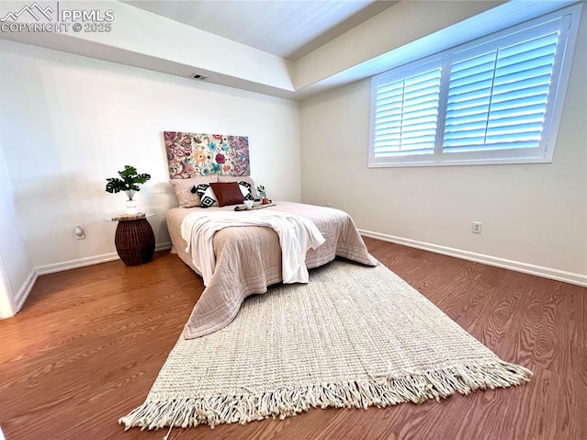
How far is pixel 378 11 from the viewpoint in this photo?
91.1 inches

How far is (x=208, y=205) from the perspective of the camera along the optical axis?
2.75 m

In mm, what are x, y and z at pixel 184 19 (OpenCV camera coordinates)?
(-1141, -2089, 2367)

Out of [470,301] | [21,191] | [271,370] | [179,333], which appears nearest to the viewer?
[271,370]

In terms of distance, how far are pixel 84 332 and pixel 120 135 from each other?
83.4 inches

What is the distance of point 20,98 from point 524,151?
4601mm

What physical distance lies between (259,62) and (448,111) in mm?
2396

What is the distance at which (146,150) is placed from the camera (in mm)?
2746

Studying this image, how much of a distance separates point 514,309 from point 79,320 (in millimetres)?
3027

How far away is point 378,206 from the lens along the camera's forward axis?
126 inches

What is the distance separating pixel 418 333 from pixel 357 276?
0.77 m

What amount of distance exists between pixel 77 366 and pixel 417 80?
3765 millimetres

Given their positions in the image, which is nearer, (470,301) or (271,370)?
(271,370)

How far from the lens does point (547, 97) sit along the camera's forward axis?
1866 mm

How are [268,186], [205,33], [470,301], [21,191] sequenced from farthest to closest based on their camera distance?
1. [268,186]
2. [205,33]
3. [21,191]
4. [470,301]

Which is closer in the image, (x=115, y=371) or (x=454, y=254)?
(x=115, y=371)

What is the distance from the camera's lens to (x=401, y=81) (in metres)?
2.74

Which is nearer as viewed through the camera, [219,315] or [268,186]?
[219,315]

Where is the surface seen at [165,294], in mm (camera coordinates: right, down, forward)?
(-1052, 613, 1868)

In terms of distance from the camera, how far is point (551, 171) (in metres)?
1.93

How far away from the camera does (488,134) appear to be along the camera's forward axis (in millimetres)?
2194

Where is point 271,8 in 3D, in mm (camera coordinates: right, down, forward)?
(-217, -2073, 2228)

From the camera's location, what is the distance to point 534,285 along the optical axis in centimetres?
191
